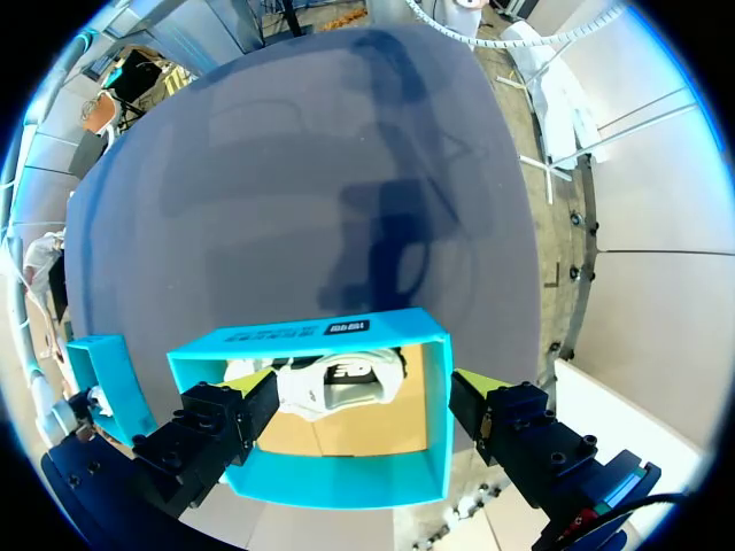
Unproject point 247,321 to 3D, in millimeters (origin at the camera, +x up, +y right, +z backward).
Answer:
(-72, -206, -383)

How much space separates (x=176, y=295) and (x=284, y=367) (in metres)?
0.30

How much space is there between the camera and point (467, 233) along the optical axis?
1.185 feet

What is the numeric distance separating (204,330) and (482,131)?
64.3 centimetres

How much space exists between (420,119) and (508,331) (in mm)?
401

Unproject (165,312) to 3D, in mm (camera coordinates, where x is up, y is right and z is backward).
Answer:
(-69, -433, -391)

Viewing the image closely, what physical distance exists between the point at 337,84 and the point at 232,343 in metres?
0.48

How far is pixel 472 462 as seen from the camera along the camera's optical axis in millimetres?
1203

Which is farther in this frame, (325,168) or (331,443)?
(331,443)

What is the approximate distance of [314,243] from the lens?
0.37 m

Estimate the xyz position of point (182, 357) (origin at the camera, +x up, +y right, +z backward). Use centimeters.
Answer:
(-10.4, -24.8, -24.7)

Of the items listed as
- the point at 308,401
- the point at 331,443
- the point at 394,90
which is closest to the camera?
the point at 308,401

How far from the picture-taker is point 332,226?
1.205 ft

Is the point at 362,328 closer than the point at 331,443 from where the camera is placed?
Yes

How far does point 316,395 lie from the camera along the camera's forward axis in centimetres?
26.5

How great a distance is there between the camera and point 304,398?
0.889ft

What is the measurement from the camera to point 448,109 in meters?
0.34

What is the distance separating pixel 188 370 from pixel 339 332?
0.25 metres

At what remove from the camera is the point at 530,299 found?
1.200 feet

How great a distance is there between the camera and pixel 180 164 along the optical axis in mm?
367

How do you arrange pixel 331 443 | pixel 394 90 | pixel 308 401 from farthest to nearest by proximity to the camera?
pixel 331 443
pixel 394 90
pixel 308 401

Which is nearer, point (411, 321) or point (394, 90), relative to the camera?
point (411, 321)

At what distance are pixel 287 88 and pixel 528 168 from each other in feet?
4.33
